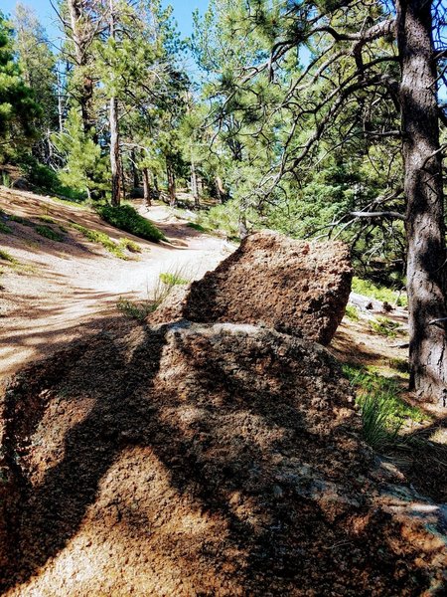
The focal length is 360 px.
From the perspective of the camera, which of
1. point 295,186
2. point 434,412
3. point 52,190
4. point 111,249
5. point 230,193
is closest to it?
point 434,412

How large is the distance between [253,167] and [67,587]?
637 cm

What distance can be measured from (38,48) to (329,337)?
3790 centimetres

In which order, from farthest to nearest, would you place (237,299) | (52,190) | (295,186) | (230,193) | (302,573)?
(52,190) → (230,193) → (295,186) → (237,299) → (302,573)

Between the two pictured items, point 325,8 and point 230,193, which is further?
point 230,193

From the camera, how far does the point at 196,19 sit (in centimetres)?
2441

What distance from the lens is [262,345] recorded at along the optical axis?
6.92ft

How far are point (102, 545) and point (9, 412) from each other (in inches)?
34.4

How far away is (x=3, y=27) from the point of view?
870cm

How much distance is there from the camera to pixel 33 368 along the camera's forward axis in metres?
2.10

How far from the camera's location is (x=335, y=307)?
2908 mm

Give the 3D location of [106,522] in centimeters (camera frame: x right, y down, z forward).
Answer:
(-44, 84, 137)

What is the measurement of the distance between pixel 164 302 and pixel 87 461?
1.42 metres

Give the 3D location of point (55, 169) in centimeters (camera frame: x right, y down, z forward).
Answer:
(-1381, -1055, 2984)

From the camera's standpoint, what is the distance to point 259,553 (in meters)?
1.20

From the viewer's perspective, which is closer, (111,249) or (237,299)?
(237,299)

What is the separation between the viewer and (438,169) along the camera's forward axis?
4277mm

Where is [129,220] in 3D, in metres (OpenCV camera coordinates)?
(-3.90, -3.24, 15.13)

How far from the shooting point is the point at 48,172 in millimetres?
19688

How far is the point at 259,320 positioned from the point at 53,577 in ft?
6.34

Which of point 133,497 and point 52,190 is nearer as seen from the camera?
point 133,497

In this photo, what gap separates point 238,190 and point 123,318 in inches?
169

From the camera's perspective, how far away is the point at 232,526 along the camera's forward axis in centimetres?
128
